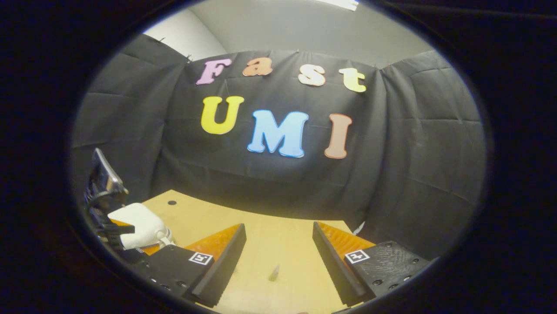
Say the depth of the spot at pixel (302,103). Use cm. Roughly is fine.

Its depth is about 84 cm.

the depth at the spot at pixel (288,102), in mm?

Roughly 848 mm from the viewpoint.

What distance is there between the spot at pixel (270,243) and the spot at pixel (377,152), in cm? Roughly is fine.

Close to 85 cm.

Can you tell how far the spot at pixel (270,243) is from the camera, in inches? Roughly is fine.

Depth: 18 in.

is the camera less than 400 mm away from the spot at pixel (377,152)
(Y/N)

N.

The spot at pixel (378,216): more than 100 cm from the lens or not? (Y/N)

N.

